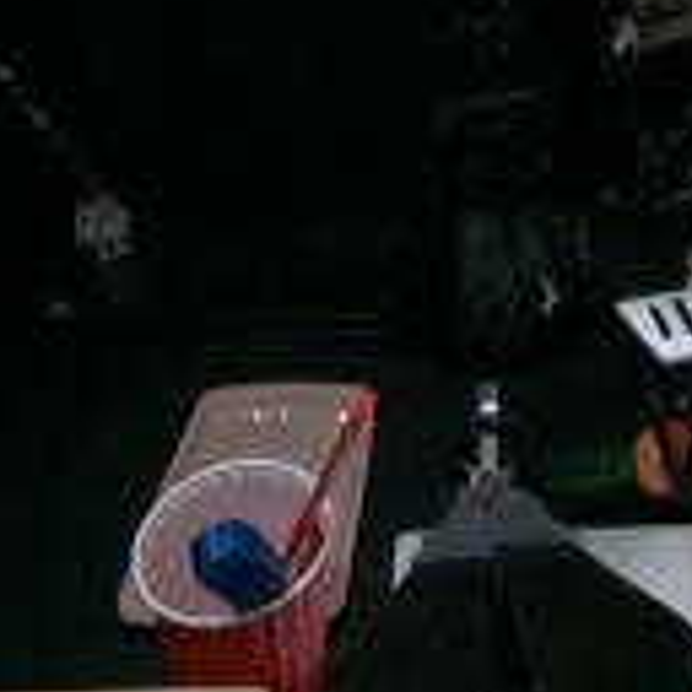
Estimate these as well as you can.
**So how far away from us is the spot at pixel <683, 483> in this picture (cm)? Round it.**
50cm

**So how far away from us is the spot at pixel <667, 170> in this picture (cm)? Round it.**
44cm

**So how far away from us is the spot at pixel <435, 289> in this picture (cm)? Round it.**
80cm

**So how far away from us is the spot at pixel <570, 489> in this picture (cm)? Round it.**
59cm

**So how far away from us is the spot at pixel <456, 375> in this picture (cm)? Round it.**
73cm

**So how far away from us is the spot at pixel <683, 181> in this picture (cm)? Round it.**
44cm

